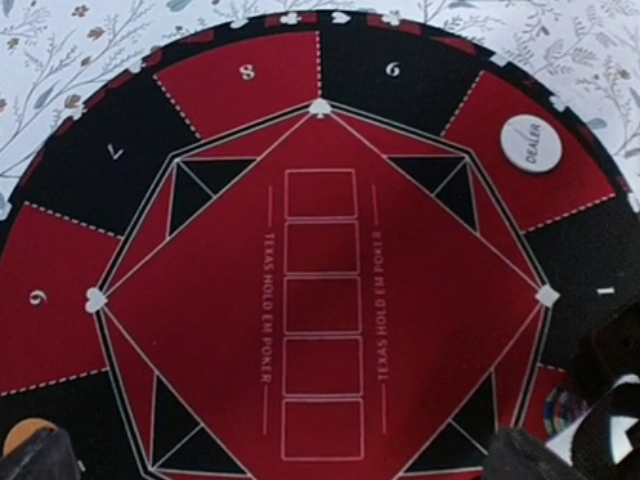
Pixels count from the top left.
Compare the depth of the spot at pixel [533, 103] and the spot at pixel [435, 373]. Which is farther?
The spot at pixel [533, 103].
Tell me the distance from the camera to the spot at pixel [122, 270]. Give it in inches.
Roughly 12.6 inches.
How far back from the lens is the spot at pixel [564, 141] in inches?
Roughly 14.0 inches.
